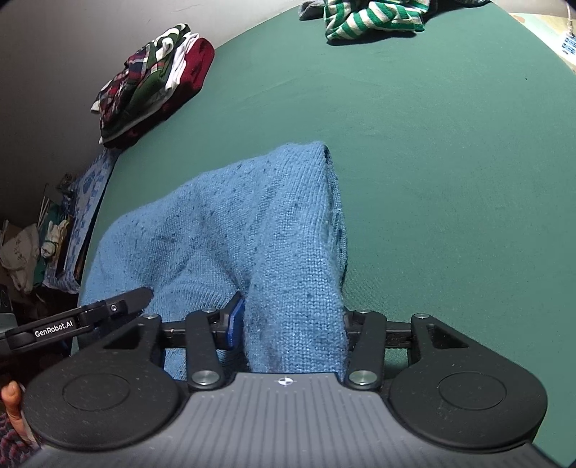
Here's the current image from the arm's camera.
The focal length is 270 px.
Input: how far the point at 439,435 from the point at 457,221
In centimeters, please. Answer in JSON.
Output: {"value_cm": 14.7}
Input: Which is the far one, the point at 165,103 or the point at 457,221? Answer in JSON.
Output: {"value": "point at 165,103"}
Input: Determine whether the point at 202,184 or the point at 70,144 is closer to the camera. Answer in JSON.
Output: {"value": "point at 202,184"}
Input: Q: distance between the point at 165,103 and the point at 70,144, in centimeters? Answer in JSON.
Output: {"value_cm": 64.6}
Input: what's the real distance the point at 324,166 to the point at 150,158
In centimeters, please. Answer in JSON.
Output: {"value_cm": 37.5}
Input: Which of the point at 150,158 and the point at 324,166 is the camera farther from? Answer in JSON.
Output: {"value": "point at 150,158"}
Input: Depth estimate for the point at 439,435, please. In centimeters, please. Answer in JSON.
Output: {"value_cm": 3.4}
